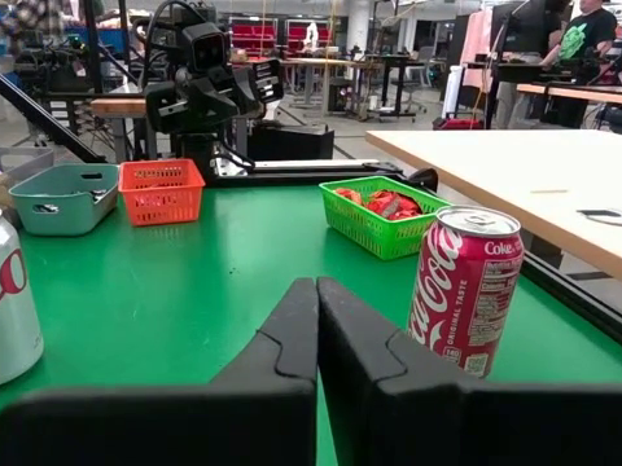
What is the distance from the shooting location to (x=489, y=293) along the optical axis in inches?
11.36

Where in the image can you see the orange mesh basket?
[161,201]

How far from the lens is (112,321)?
1.170 feet

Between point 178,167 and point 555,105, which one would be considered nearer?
point 178,167

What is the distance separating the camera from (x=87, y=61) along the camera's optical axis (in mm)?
1976

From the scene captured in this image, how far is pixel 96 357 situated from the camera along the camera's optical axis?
0.32m

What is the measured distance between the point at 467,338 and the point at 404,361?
0.26 meters

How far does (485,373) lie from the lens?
32.5cm

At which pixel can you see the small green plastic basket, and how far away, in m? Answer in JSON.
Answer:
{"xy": [367, 238], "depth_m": 0.513}

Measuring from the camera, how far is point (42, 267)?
43.3cm

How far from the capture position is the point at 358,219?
520 mm

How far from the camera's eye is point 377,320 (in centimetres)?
8.0

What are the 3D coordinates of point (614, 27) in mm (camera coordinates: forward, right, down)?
(3638, 2444, -1663)

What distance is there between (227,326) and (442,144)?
0.85 metres

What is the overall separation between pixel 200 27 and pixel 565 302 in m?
0.53

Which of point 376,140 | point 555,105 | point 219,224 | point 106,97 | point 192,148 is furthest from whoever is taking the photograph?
point 555,105

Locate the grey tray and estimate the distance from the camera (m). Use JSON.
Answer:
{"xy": [64, 205], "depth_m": 0.490}

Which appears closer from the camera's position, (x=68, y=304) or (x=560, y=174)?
(x=68, y=304)

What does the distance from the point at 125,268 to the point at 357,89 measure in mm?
4807

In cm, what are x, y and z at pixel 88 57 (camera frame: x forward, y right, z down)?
(195.1, -109.5, -86.8)
